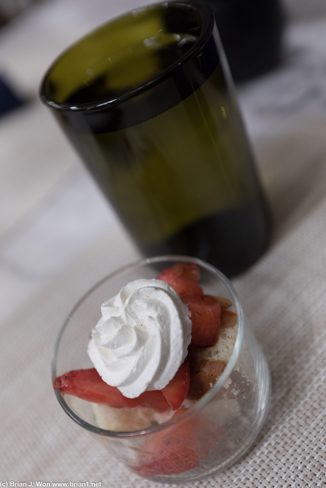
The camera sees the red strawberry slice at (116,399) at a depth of 0.20 metres.
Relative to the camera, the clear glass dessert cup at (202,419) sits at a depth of 0.19 metres.
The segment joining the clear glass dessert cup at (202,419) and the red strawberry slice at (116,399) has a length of 0.03 metres.
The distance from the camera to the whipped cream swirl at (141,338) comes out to 0.19 metres.
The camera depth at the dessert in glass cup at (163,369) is 0.19 metres.
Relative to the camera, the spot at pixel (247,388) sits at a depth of 0.20 metres.
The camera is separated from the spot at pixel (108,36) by 0.26 metres.
